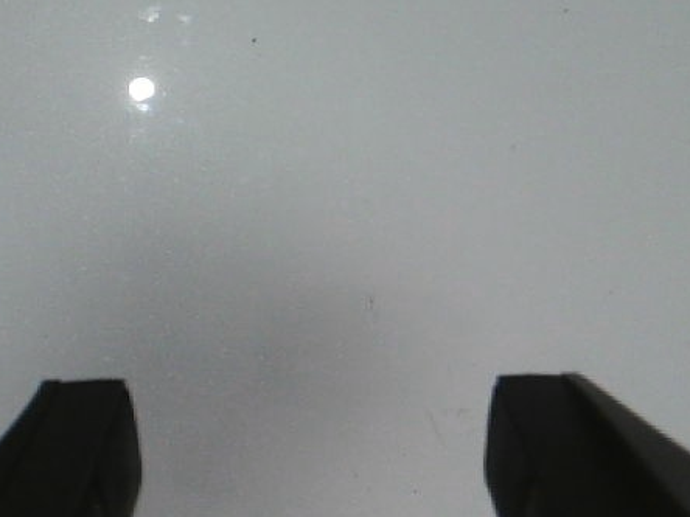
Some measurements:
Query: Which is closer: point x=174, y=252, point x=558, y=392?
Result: point x=558, y=392
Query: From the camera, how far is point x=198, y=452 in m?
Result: 0.330
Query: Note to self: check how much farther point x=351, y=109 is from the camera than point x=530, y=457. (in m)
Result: 0.287
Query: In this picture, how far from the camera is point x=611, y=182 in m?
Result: 0.377
